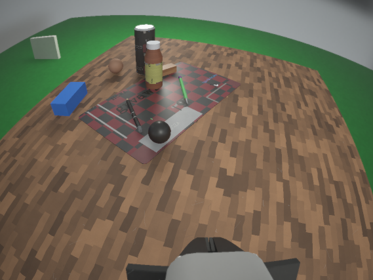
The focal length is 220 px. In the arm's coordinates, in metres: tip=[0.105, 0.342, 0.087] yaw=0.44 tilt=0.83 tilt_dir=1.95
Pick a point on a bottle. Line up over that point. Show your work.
Bottle: at (153, 65)
Spot straight below the gripper: (193, 275)
Gap right in the picture ≈ -0.093 m
Gap up in the picture ≈ 0.408 m
Picture right, in the arm's axes = (cos(yaw), sin(yaw)) = (cos(0.44), sin(0.44)) = (0.905, 0.426)
Picture up, in the arm's axes = (-sin(yaw), cos(yaw)) = (-0.426, 0.905)
Move = gap right * picture right + gap up * picture up = -0.093 * (0.905, 0.426) + 0.408 * (-0.426, 0.905) = (-0.258, 0.330) m
Target = tip + move = (0.105, 0.342) + (-0.258, 0.330) = (-0.153, 0.672) m
Distance to move = sqrt((-0.258)^2 + 0.330^2) = 0.419 m
Already lined up (within 0.02 m)? 0.419 >= 0.02, so no
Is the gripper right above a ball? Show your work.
Ball: at (159, 132)
Spot straight below the gripper: (193, 275)
Gap right in the picture ≈ -0.057 m
Gap up in the picture ≈ 0.214 m
Picture right, in the arm's axes = (cos(yaw), sin(yaw)) = (cos(0.44), sin(0.44)) = (0.905, 0.426)
Picture up, in the arm's axes = (-sin(yaw), cos(yaw)) = (-0.426, 0.905)
Move = gap right * picture right + gap up * picture up = -0.057 * (0.905, 0.426) + 0.214 * (-0.426, 0.905) = (-0.143, 0.169) m
Target = tip + move = (0.105, 0.342) + (-0.143, 0.169) = (-0.038, 0.511) m
Distance to move = sqrt((-0.143)^2 + 0.169^2) = 0.221 m
Lined up (within 0.02 m)? 0.221 >= 0.02, so no
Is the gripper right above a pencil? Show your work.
Pencil: at (134, 116)
Spot straight below the gripper: (193, 275)
Gap right in the picture ≈ -0.116 m
Gap up in the picture ≈ 0.286 m
Picture right, in the arm's axes = (cos(yaw), sin(yaw)) = (cos(0.44), sin(0.44)) = (0.905, 0.426)
Picture up, in the arm's axes = (-sin(yaw), cos(yaw)) = (-0.426, 0.905)
Move = gap right * picture right + gap up * picture up = -0.116 * (0.905, 0.426) + 0.286 * (-0.426, 0.905) = (-0.227, 0.209) m
Target = tip + move = (0.105, 0.342) + (-0.227, 0.209) = (-0.122, 0.551) m
Distance to move = sqrt((-0.227)^2 + 0.209^2) = 0.309 m
Lined up (within 0.02 m)? 0.309 >= 0.02, so no
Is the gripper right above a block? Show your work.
Block: at (69, 98)
Spot straight below the gripper: (193, 275)
Gap right in the picture ≈ -0.272 m
Gap up in the picture ≈ 0.316 m
Picture right, in the arm's axes = (cos(yaw), sin(yaw)) = (cos(0.44), sin(0.44)) = (0.905, 0.426)
Picture up, in the arm's axes = (-sin(yaw), cos(yaw)) = (-0.426, 0.905)
Move = gap right * picture right + gap up * picture up = -0.272 * (0.905, 0.426) + 0.316 * (-0.426, 0.905) = (-0.381, 0.170) m
Target = tip + move = (0.105, 0.342) + (-0.381, 0.170) = (-0.276, 0.512) m
Distance to move = sqrt((-0.381)^2 + 0.170^2) = 0.417 m
Lined up (within 0.02 m)? 0.417 >= 0.02, so no
